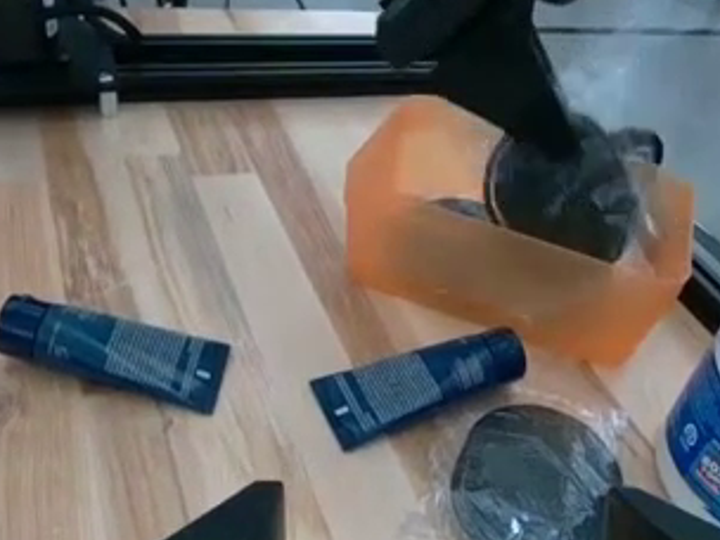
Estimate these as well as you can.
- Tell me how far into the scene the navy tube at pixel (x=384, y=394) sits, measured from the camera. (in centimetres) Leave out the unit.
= 37.1
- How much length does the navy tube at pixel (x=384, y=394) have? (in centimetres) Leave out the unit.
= 10.3
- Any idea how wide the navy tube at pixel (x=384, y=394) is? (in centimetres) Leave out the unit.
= 3.2
